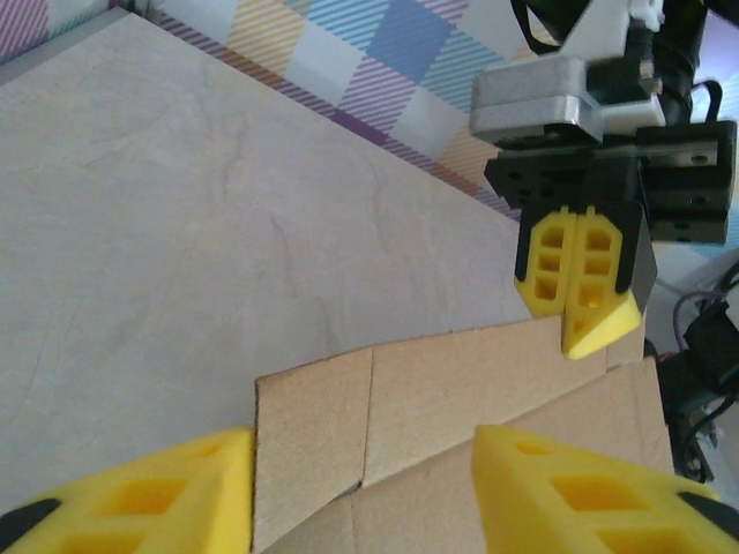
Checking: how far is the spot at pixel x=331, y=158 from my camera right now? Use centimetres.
around 55.1 centimetres
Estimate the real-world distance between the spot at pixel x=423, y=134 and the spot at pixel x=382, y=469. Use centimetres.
around 63.8 centimetres
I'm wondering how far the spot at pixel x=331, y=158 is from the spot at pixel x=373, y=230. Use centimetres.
around 11.8 centimetres
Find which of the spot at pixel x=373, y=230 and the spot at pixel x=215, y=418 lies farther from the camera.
the spot at pixel x=373, y=230
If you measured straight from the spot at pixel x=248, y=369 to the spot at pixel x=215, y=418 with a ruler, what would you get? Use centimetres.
around 4.3 centimetres
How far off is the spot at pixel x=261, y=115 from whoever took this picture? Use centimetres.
around 53.6 centimetres
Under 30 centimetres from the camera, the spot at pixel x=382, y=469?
yes
